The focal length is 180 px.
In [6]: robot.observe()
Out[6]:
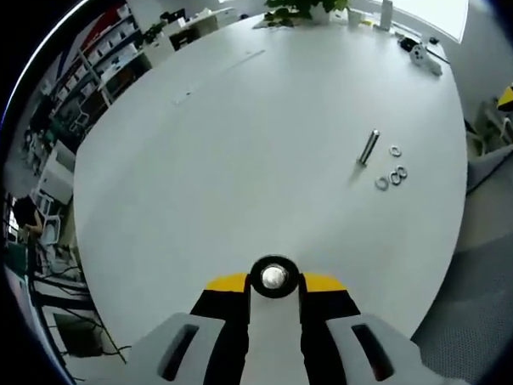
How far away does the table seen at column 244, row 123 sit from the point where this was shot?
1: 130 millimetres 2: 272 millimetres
2
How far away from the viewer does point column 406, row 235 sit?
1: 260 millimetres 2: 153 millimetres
2
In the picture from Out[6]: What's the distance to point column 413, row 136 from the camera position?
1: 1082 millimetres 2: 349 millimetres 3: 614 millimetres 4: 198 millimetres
4
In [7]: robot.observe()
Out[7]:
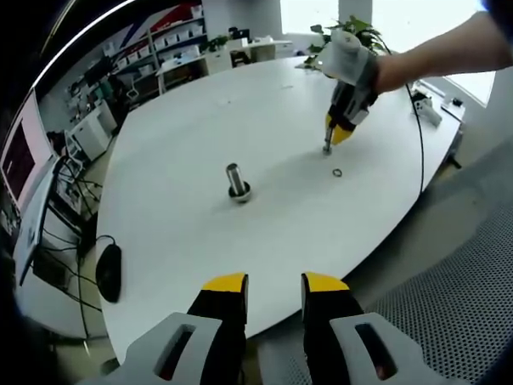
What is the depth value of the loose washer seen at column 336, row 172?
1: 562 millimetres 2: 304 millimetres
2
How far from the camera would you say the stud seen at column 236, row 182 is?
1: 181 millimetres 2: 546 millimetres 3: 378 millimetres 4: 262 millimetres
4
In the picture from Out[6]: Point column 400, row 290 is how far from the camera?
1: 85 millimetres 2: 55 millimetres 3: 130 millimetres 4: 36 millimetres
3
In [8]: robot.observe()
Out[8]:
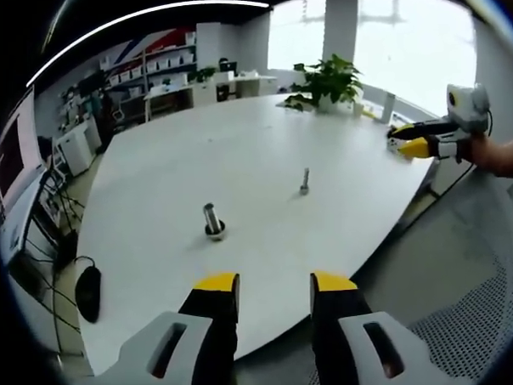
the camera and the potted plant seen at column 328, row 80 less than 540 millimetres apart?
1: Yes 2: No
2
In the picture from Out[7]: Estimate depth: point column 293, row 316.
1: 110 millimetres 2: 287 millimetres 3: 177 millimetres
3
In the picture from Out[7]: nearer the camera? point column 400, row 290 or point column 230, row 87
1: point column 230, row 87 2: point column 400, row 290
2
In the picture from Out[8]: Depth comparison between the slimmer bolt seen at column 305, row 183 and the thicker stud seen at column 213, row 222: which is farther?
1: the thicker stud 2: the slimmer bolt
2
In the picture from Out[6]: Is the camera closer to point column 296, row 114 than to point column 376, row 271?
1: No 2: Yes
1
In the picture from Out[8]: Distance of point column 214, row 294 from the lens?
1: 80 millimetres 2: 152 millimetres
1
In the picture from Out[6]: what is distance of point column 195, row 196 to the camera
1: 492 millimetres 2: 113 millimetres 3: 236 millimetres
3
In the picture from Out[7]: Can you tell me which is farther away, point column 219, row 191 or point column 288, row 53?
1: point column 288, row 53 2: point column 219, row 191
1
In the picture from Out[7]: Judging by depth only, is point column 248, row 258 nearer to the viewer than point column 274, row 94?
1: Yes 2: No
1
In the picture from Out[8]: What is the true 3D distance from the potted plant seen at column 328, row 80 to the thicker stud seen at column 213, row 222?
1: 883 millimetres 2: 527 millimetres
1
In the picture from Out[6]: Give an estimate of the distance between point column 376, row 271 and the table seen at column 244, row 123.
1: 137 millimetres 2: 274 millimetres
2
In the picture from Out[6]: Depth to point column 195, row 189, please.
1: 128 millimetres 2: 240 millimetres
2
